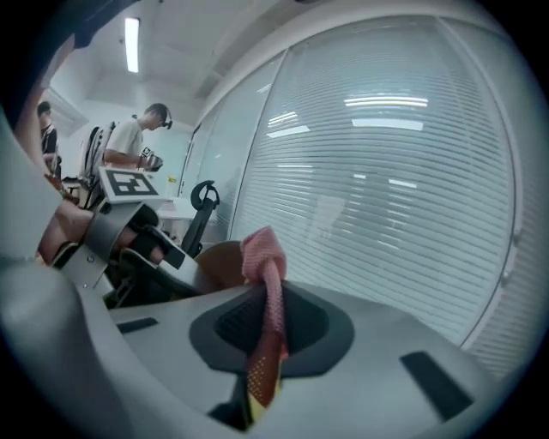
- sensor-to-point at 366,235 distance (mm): 304
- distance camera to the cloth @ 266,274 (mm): 99
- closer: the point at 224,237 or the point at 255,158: point at 255,158
